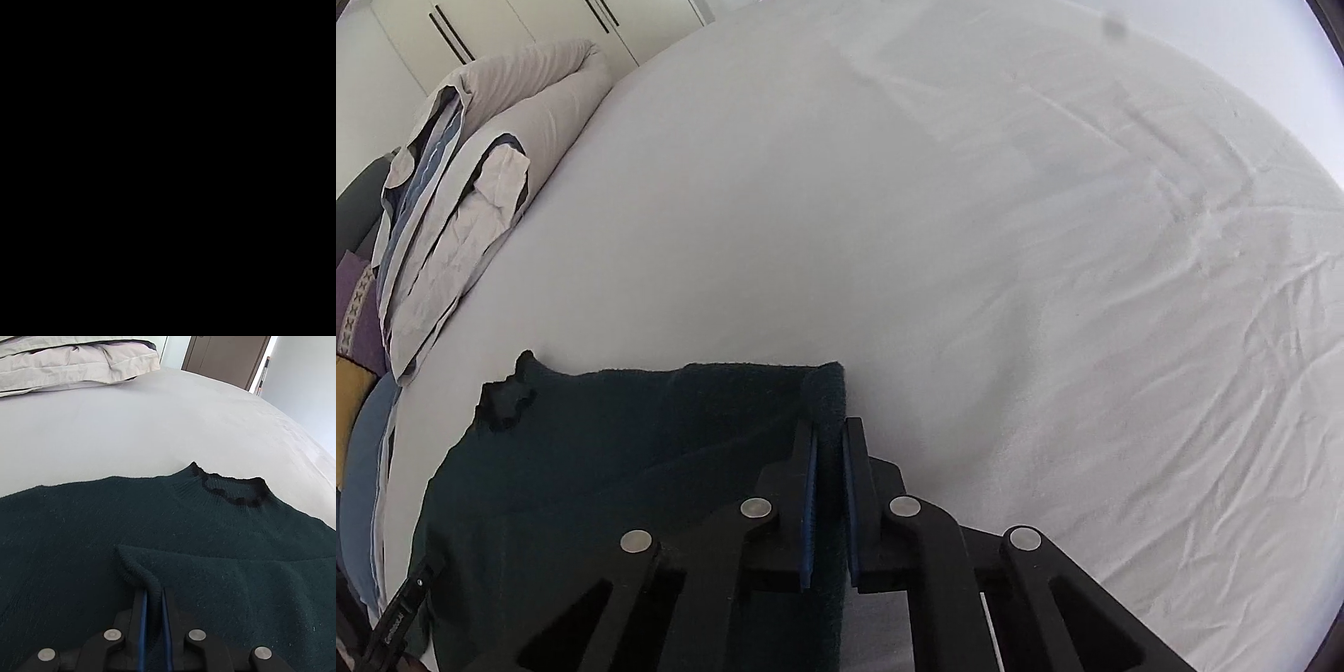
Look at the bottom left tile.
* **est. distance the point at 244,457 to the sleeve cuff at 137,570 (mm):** 284
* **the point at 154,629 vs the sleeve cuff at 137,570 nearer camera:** point at 154,629
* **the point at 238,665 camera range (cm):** 5.8
